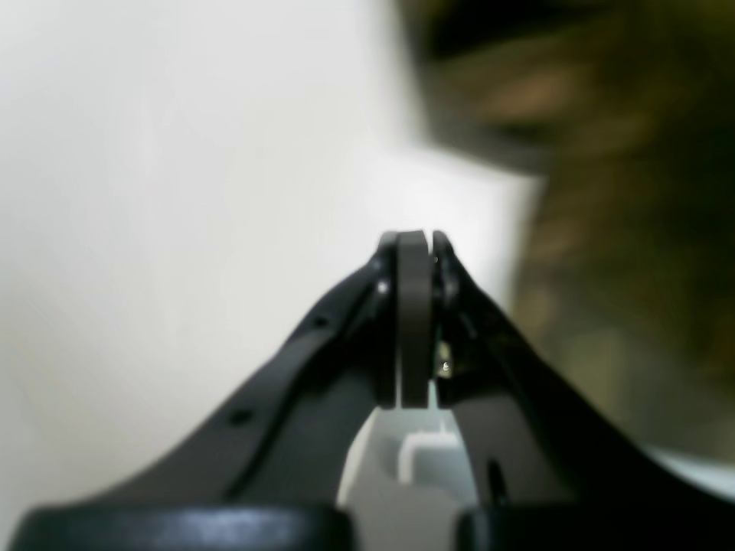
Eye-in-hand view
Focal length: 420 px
(1) 38 cm: is point (122, 166) farther than that from the camera? (yes/no)
Solution: no
(2) Range to point (2, 502)? No need to be exact.
Solution: around 19 cm
(3) Need depth of point (148, 306) from the camera. No need to be exact.
Solution: around 17 cm
